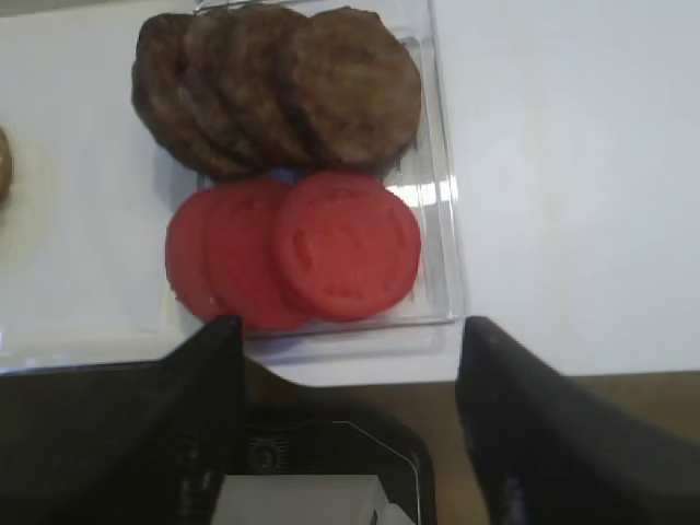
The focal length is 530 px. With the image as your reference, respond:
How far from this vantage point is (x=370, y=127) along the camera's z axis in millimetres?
290

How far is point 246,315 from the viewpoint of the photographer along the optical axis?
264 millimetres

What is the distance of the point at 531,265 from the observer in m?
0.303

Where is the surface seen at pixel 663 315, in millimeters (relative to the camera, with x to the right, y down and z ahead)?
(167, 38, 290)

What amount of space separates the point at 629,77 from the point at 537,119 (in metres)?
0.057

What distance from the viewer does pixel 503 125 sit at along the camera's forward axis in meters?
0.317

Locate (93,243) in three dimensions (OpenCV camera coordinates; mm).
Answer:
(-162, -2, 336)

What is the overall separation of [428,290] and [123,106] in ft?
0.747

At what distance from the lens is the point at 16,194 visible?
347mm

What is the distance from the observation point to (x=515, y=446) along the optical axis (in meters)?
0.089

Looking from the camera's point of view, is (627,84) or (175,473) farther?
(627,84)

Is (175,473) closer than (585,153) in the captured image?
Yes

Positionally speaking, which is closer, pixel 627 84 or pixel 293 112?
pixel 293 112

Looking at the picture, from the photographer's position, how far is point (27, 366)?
324 mm

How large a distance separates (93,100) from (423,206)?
22.6 cm

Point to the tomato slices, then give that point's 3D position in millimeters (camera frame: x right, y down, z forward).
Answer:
[296, 255], at (-29, 5, 273)

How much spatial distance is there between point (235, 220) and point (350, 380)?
0.111 meters

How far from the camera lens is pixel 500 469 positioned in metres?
0.097
